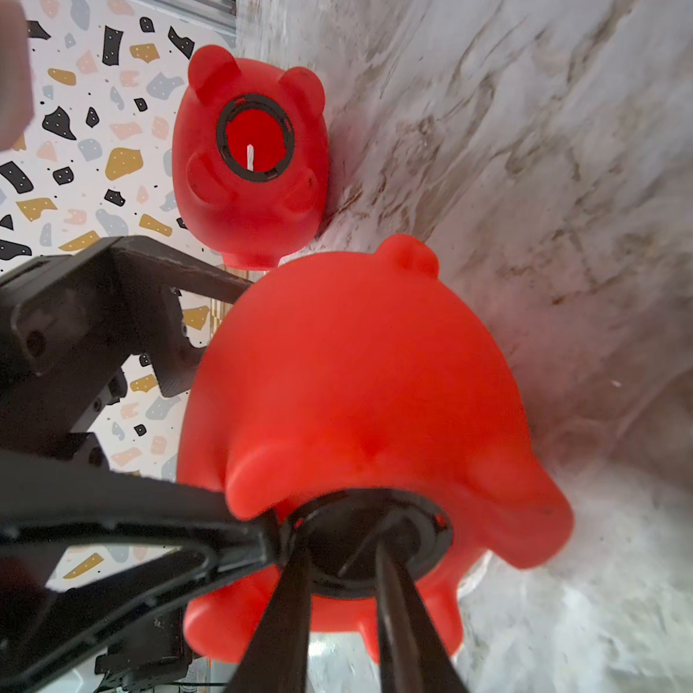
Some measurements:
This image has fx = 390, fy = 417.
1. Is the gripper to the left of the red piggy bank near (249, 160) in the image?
no
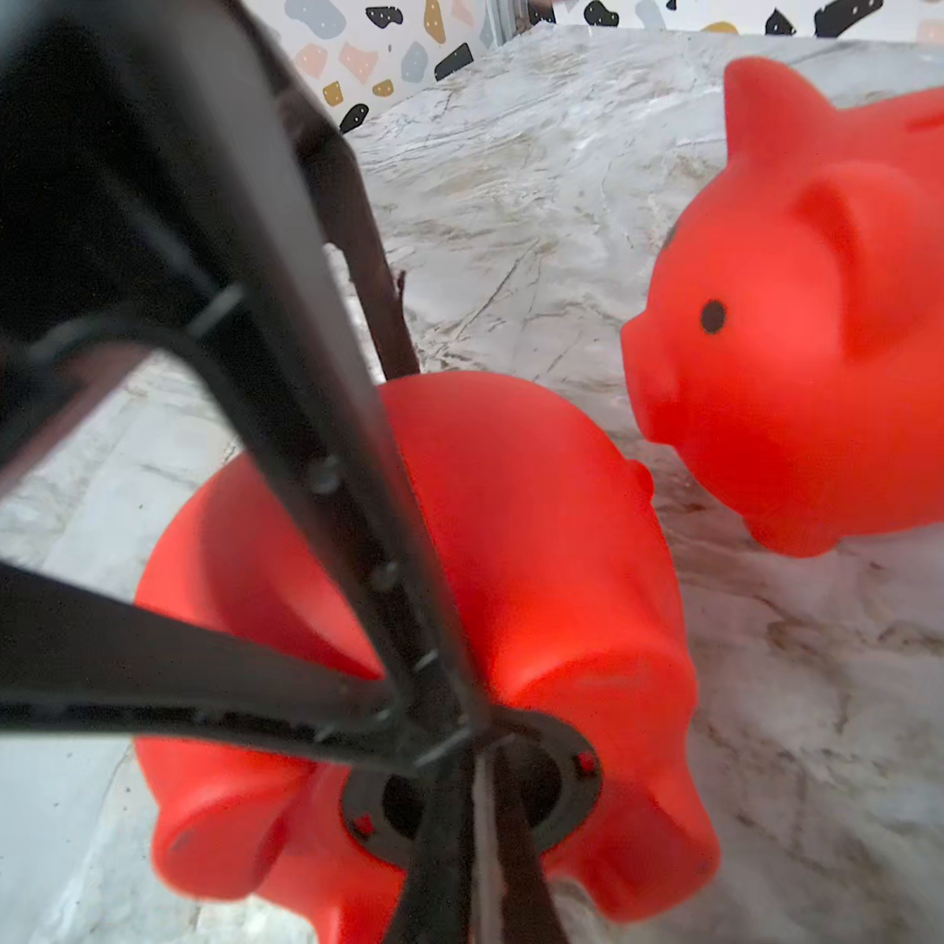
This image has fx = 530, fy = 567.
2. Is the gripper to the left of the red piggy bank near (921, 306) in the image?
yes
